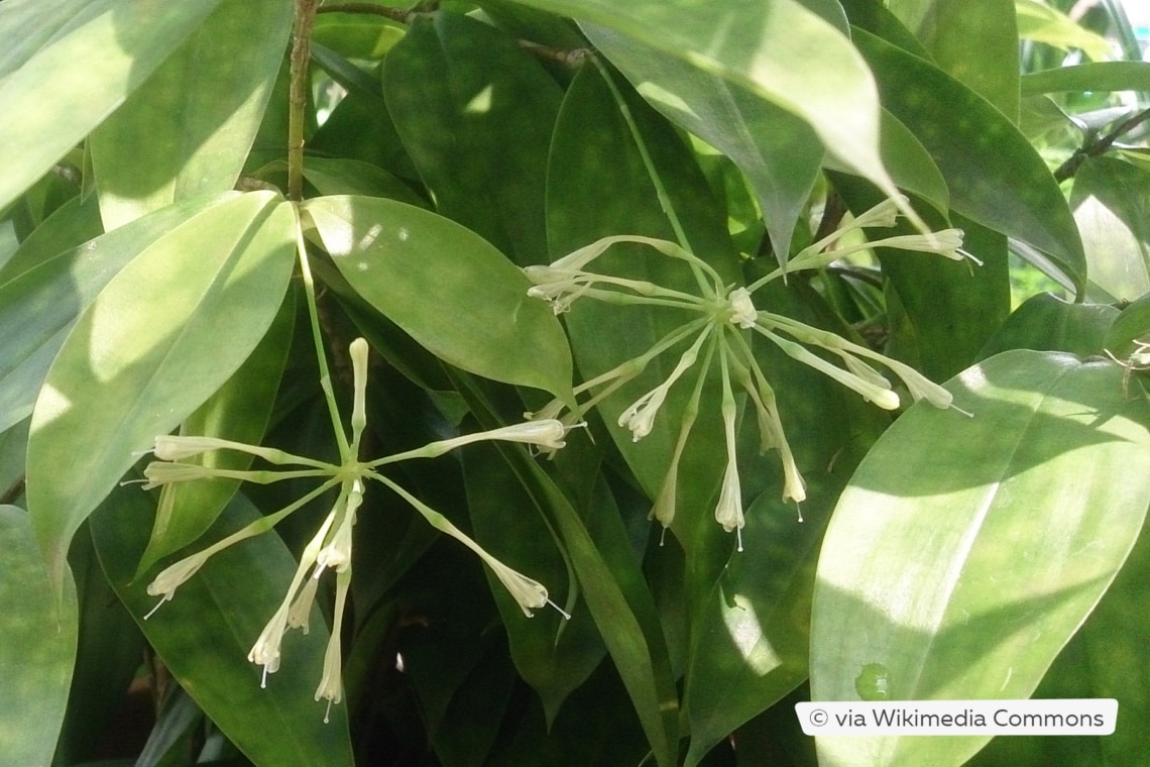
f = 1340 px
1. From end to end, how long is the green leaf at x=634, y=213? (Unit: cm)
18 cm.
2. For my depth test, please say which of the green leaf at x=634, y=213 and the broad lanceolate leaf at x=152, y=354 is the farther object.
The green leaf.
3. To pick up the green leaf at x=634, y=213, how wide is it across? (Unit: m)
0.07 m.
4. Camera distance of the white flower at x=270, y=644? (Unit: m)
0.40 m.
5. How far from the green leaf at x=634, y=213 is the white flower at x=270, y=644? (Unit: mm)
208 mm.
